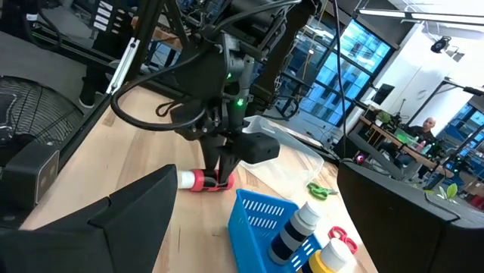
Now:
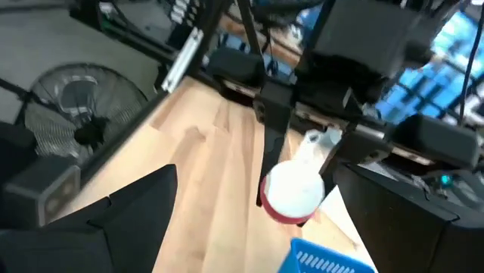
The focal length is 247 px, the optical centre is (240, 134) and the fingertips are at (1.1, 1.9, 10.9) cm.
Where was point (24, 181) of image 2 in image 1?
[22, 160]
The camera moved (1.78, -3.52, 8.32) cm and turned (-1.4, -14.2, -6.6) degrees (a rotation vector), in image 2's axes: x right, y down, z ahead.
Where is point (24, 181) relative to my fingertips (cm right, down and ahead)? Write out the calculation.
In image 1: (22, 160)
Lens distortion: small
Corrected for the turn = (22, 160) rotated by (1.4, 14.2, 6.6) degrees = (112, 132)
Disparity in x = 112 - 24 = 88 px
Pixels from centre = 112 - 240 = -128 px
Depth = (focal length * move right - pixels from centre * move ahead) / disparity = (247 * 1.78 - (-128) * 8.32) / 88 = (439.66 - (-1064.96)) / 88 = 1504.62 / 88 = 17.1 cm
Right of the camera ≈ -15.2 cm
Down from the camera ≈ 3.3 cm
From the fingertips = (right, down, depth) - fingertips = (-15.2, 3.3, 17.1) - (1.1, 1.9, 10.9) = (-16.3, 1.4, 6.2) cm
Between the fingers? no
